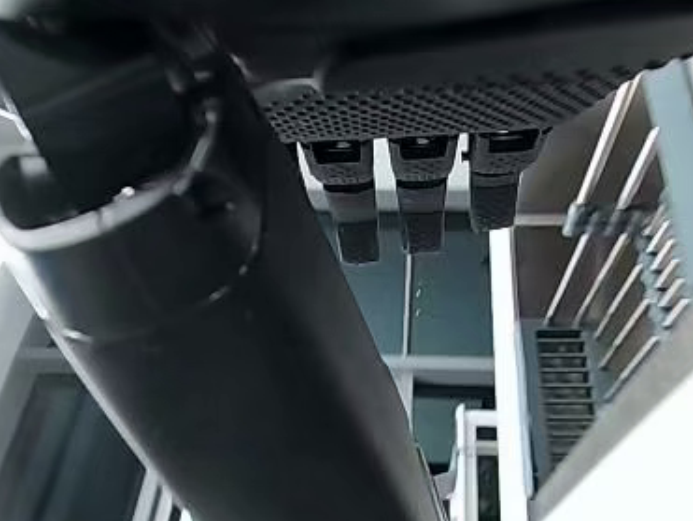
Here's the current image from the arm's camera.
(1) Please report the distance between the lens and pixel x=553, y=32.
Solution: Close to 0.056 meters.
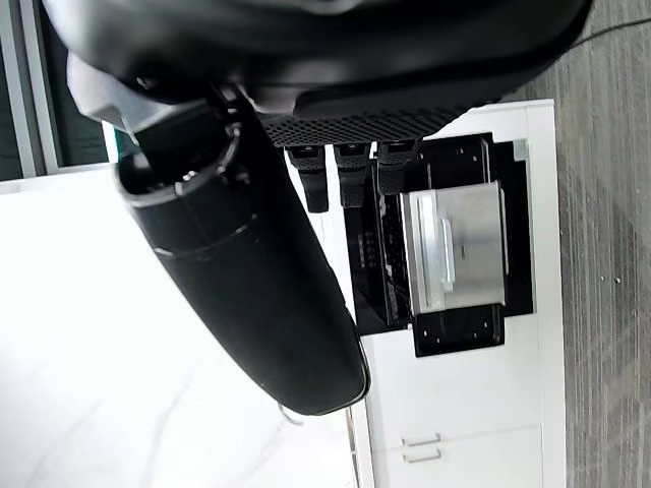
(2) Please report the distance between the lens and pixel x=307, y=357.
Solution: Close to 0.076 meters.
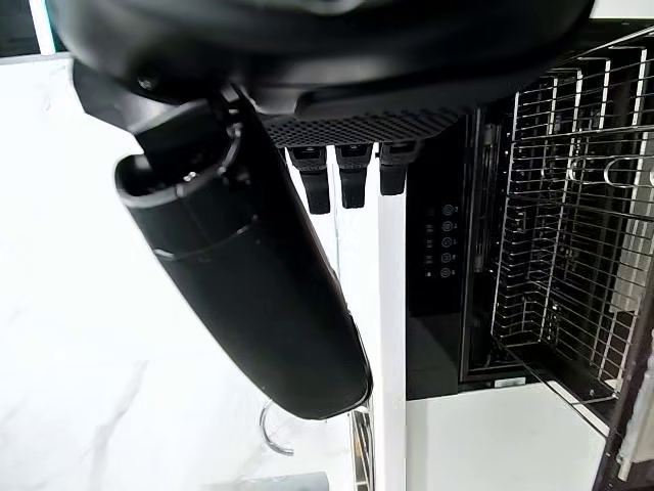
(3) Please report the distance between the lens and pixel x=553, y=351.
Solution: Close to 0.542 meters.
